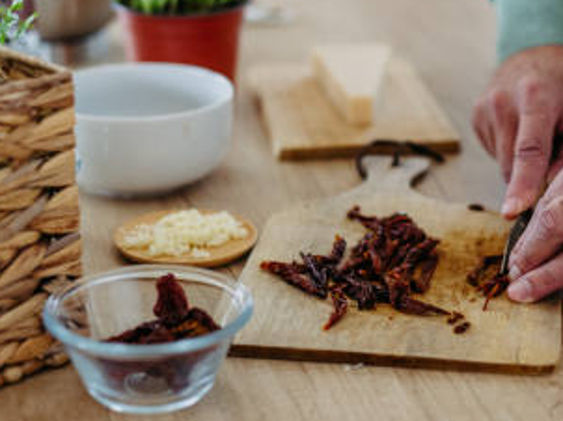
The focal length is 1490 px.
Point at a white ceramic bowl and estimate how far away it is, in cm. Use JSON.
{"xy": [150, 125], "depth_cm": 122.4}
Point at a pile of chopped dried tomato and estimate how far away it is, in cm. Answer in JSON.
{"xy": [370, 269], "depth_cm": 112.1}
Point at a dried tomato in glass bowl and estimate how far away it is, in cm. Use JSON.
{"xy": [148, 334], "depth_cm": 98.9}
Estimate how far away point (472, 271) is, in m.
1.13
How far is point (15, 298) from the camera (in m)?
0.99
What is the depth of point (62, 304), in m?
1.00
